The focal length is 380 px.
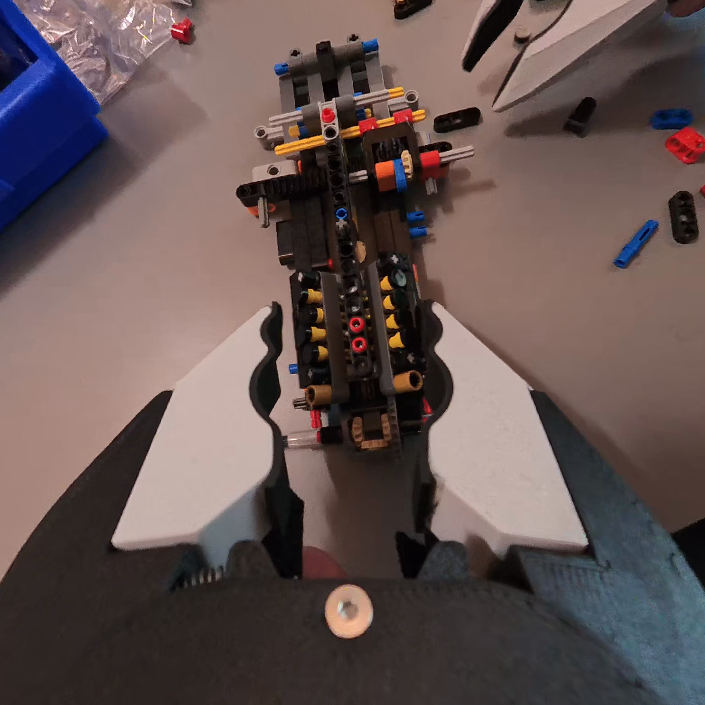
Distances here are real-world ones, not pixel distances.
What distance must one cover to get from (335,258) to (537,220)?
98 millimetres

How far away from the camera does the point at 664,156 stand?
17.6cm

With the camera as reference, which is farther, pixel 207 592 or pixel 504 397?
pixel 504 397

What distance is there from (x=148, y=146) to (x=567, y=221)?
9.14 inches

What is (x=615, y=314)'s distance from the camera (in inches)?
6.52

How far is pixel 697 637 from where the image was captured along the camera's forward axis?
5.1 centimetres

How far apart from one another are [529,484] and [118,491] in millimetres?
74

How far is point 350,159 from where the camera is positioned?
177 millimetres

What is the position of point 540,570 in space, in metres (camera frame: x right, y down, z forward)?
(0.028, 0.032, 0.058)

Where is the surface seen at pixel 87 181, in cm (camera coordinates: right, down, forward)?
(-15.6, -10.2, 22.3)

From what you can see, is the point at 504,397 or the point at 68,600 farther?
the point at 504,397

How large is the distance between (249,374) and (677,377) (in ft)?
0.560

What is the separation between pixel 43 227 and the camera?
22.1 centimetres

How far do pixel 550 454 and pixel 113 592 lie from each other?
77 mm

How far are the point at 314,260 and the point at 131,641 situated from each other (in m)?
0.144

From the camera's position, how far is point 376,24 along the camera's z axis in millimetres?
215

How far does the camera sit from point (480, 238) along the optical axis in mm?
182

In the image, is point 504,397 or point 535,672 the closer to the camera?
point 535,672

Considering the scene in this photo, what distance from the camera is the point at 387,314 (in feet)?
0.487

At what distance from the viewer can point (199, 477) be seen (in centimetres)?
7.1

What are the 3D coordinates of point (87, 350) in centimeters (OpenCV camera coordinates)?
(-13.9, -0.2, 20.1)
